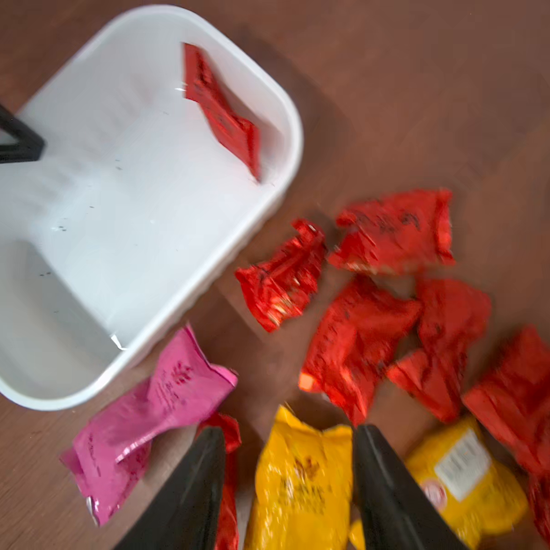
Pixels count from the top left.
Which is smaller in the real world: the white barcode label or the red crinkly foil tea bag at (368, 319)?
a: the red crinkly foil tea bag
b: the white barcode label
b
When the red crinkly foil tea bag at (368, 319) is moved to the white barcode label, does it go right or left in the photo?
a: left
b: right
b
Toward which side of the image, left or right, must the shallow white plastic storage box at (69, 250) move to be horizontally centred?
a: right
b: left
a
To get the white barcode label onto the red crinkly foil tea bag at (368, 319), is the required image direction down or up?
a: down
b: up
b
